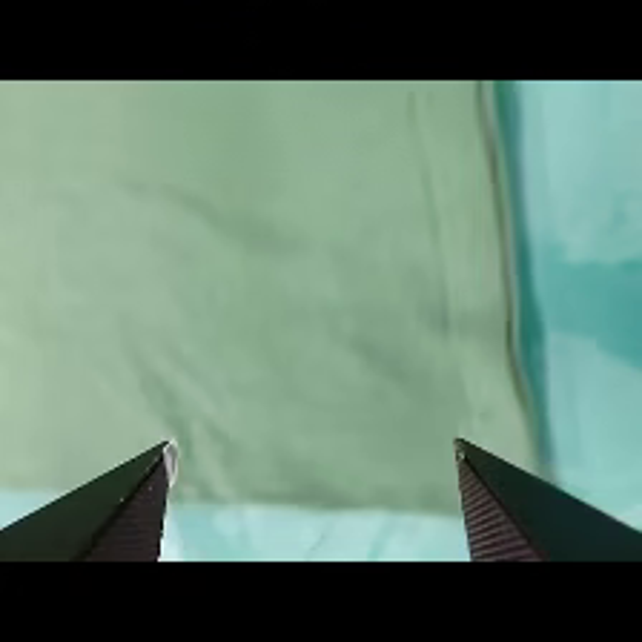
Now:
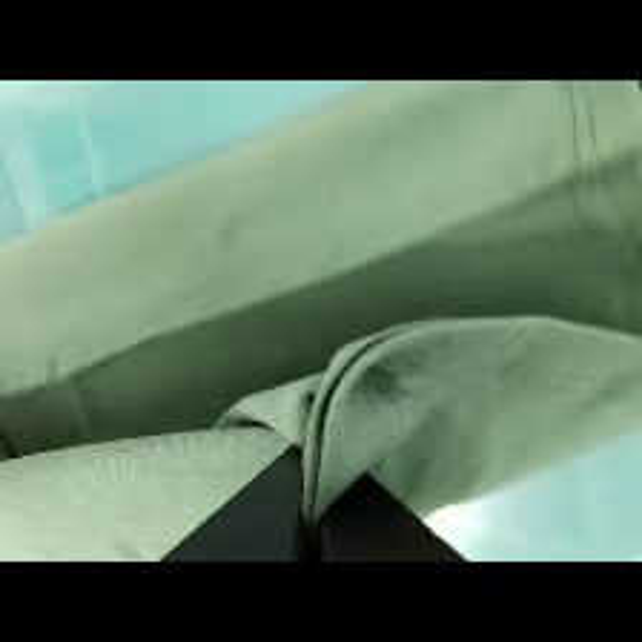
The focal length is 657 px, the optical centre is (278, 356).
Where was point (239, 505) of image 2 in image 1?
on the gripper
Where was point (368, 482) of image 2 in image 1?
on the gripper
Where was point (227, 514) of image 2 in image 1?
on the gripper
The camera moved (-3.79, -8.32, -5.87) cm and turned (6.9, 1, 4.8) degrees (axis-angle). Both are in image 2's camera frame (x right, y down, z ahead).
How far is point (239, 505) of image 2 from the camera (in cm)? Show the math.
In image 1: it moves with the camera, so can't triangulate
Depth by eye ≈ 12.7 cm
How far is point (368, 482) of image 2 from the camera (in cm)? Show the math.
In image 1: it moves with the camera, so can't triangulate
Depth by eye ≈ 13.9 cm
